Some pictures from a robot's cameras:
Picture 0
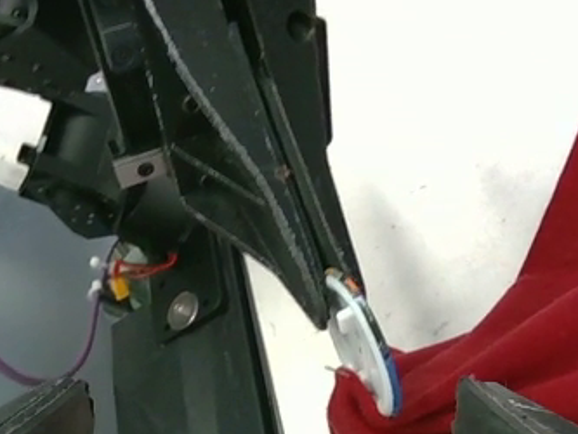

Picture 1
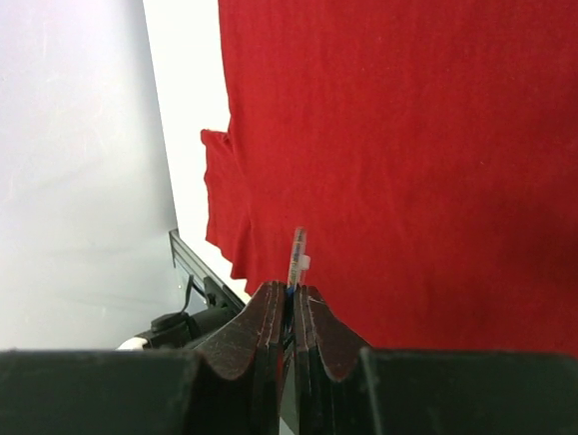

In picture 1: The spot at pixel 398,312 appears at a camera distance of 11.9 inches.
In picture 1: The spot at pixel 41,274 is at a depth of 28.5 inches.
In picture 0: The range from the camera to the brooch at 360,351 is 6.8 inches.
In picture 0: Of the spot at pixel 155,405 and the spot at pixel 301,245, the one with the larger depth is the spot at pixel 155,405.
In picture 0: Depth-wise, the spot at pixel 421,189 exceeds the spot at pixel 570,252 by 3.1 inches.
